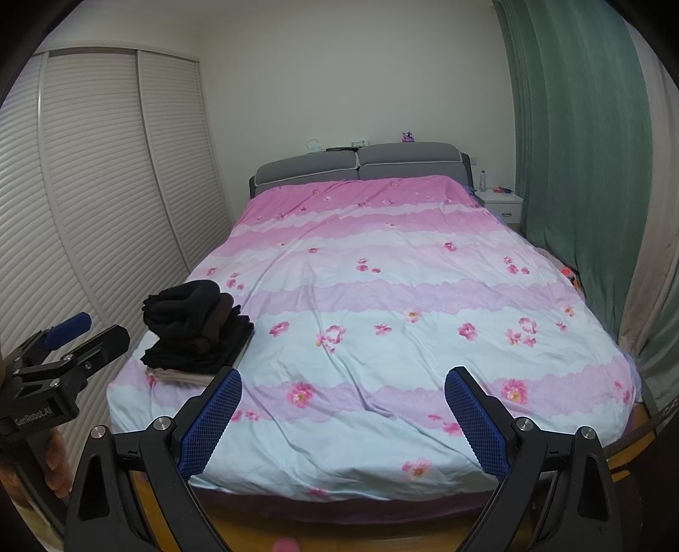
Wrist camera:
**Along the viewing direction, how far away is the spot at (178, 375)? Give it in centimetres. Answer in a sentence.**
The spot at (178, 375) lies at roughly 61.9 cm from the camera.

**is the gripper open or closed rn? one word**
Open

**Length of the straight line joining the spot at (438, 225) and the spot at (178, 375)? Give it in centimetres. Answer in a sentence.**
From the spot at (438, 225) to the spot at (178, 375) it is 119.4 cm.

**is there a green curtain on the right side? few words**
Yes, green curtain on right

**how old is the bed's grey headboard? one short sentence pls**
Can't tell its age from the photo.

